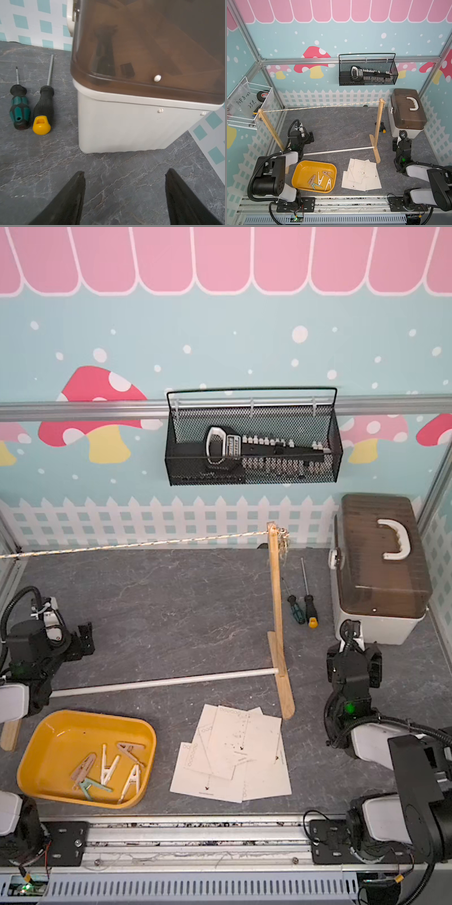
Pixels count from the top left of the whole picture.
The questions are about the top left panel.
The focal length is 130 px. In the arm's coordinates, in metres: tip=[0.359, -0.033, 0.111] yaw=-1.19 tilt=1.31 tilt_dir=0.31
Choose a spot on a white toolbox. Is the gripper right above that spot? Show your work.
White toolbox: pixel (131, 120)
Going straight down, the gripper lands at: (102, 212)
Gap right in the picture ≈ 0.009 m
Gap up in the picture ≈ 0.066 m
Picture right, in the arm's axes = (cos(yaw), sin(yaw)) = (cos(-1.19), sin(-1.19)) = (0.372, -0.928)
Picture up, in the arm's axes = (-sin(yaw), cos(yaw)) = (0.928, 0.372)
Move = gap right × picture right + gap up × picture up = 0.009 × (0.372, -0.928) + 0.066 × (0.928, 0.372) = (0.065, 0.016) m
New position = tip + move = (0.359, -0.033) + (0.065, 0.016) = (0.424, -0.017) m
Length of the move = √(0.065² + 0.016²) = 0.067 m
Lined up (within 0.02 m)? 0.067 ≥ 0.02, so no
